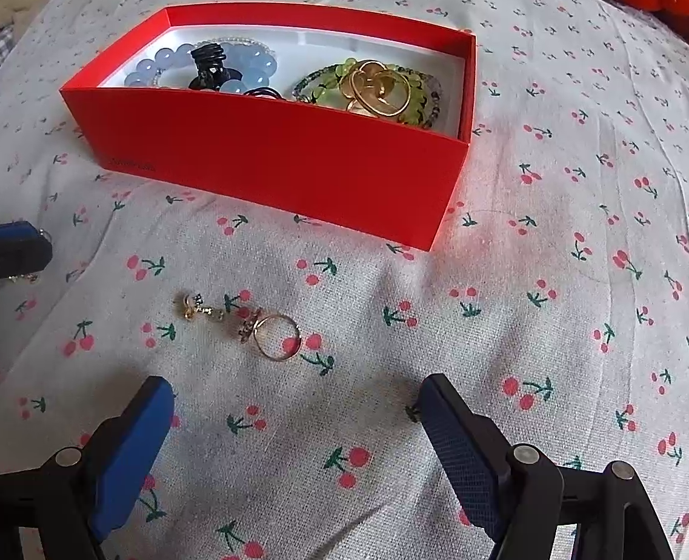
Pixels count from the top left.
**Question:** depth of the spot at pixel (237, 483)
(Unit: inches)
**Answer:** 3.9 inches

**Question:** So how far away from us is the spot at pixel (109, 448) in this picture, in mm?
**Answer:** 67 millimeters

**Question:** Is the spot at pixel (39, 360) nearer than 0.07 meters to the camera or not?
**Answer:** no

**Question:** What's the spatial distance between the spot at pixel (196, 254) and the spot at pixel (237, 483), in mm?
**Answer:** 88 millimeters

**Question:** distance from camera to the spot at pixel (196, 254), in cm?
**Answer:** 14.0 centimeters

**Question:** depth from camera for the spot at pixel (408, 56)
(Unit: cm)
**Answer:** 15.4 centimeters

